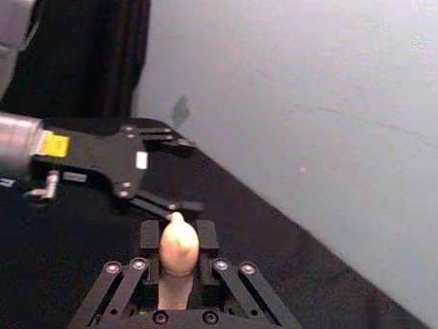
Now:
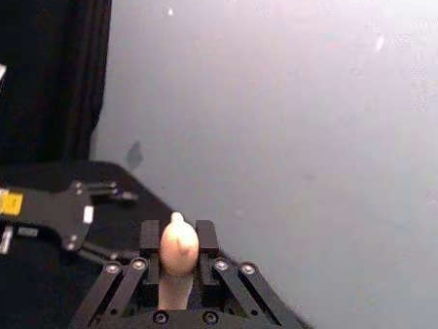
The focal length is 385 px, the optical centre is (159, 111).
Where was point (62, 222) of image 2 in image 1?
[113, 167]
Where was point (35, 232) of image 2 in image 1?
[83, 177]
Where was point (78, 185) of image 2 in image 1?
[129, 129]
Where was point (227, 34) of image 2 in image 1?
out of view
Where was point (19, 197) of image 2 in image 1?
[65, 139]
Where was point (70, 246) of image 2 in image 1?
[123, 194]
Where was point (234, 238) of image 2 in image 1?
[294, 198]
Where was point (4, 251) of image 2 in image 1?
[50, 196]
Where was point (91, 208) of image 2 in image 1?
[144, 154]
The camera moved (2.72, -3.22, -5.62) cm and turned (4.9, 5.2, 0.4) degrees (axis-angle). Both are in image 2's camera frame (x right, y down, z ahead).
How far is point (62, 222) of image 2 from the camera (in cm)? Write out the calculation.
Same point in image 1: (113, 167)
Lens distortion: small
Corrected for the turn = (113, 167) rotated by (-4.9, -5.2, -0.4) degrees = (77, 203)
Parallax in y = 203 - 222 = -19 px
Pixels from centre = 203 - 111 = 92 px
Depth = (focal length * move down - pixels from centre * move ahead) / parallax = (385 * (-3.22) - 92 * (-5.62)) / (-19) = (-1239.7 - (-517.04)) / (-19) = -722.66 / (-19) = 38.0 cm
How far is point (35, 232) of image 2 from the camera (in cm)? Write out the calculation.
Same point in image 1: (83, 177)
Lens distortion: small
Corrected for the turn = (83, 177) rotated by (-4.9, -5.2, -0.4) degrees = (45, 214)
Parallax in y = 214 - 232 = -18 px
Pixels from centre = 214 - 111 = 103 px
Depth = (focal length * move down - pixels from centre * move ahead) / parallax = (385 * (-3.22) - 103 * (-5.62)) / (-18) = (-1239.7 - (-578.86)) / (-18) = -660.84 / (-18) = 36.7 cm
